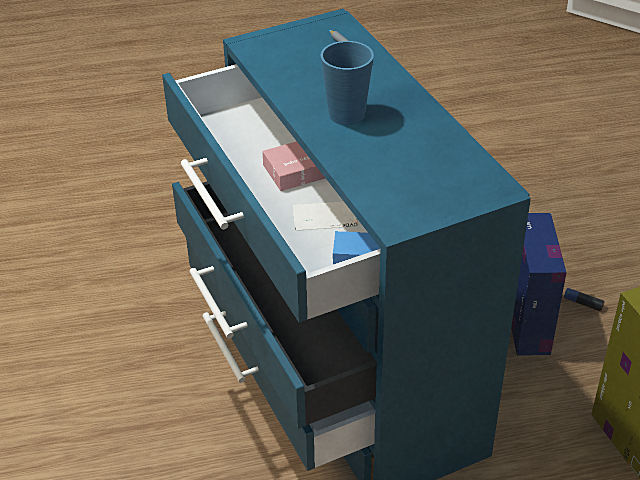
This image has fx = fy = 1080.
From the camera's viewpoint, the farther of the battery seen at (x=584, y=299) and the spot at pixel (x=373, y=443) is the battery seen at (x=584, y=299).
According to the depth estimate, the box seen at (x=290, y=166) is one hundred fifty-three centimetres from the camera.
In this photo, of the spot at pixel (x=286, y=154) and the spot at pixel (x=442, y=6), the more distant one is the spot at pixel (x=442, y=6).
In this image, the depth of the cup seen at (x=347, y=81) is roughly one hundred forty-three centimetres.
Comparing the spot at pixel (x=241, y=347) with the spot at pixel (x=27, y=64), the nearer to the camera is the spot at pixel (x=241, y=347).
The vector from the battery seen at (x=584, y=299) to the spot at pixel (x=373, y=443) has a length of fifty-seven centimetres.
